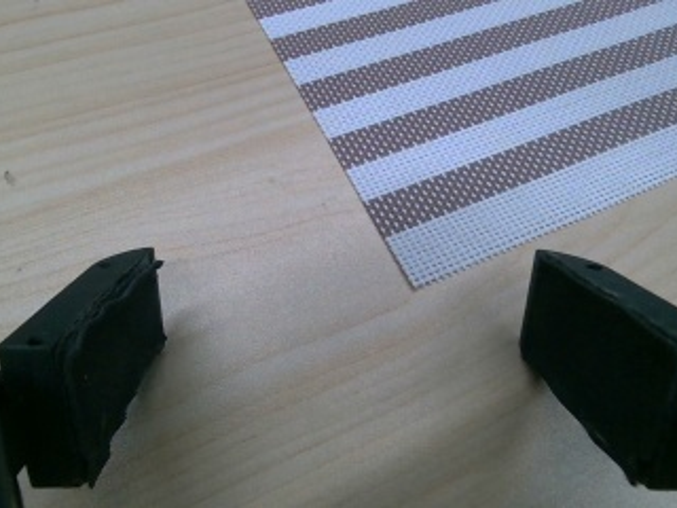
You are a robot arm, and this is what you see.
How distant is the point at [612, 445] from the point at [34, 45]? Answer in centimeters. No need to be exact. roughly 18 cm
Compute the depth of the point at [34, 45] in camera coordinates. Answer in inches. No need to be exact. Its depth is about 6 in.
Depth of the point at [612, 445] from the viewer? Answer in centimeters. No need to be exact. 7 cm from the camera.
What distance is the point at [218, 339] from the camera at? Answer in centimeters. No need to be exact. Close to 10 cm.
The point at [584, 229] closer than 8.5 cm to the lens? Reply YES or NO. NO
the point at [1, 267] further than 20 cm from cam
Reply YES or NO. NO
